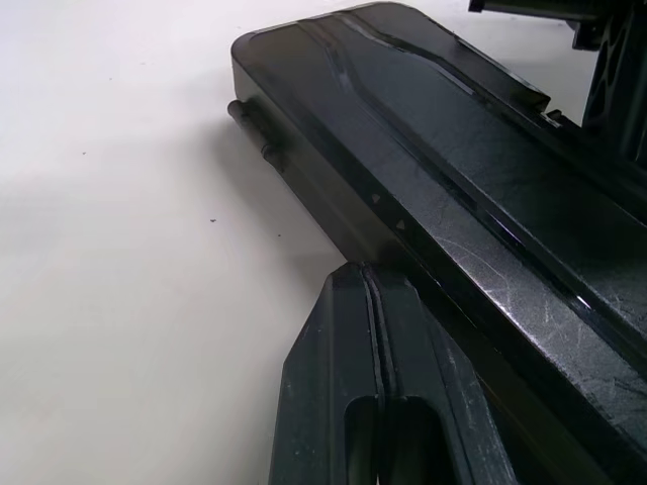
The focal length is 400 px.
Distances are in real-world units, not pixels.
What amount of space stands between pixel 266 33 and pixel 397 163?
0.072 m

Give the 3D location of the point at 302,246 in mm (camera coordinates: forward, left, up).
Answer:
(116, 6, -1)

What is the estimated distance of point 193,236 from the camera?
0.376ft

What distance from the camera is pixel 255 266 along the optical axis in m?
0.111

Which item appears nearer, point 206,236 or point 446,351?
point 446,351

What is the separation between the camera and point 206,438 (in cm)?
8.6

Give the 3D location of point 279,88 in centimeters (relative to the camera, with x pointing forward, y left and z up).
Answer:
(11.2, 1.2, 4.4)

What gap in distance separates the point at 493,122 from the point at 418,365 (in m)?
0.077

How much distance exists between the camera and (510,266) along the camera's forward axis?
79mm

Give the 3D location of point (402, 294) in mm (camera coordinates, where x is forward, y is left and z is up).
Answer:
(70, -14, -9)

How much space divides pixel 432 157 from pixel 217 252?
0.063 meters

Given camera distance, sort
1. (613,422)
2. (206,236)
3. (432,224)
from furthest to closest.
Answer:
(206,236)
(432,224)
(613,422)

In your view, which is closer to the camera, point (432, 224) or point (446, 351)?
point (446, 351)

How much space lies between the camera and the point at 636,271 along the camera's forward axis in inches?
3.16

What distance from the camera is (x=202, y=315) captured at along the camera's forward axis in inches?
3.99

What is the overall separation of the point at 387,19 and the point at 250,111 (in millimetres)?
62

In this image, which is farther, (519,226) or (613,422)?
(519,226)

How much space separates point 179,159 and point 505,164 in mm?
99

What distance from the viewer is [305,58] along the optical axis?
0.121 m

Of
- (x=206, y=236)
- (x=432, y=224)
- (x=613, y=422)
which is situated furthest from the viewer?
(x=206, y=236)

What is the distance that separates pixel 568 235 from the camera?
8.5cm

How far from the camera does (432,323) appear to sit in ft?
0.216

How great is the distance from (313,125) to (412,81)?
0.037 meters
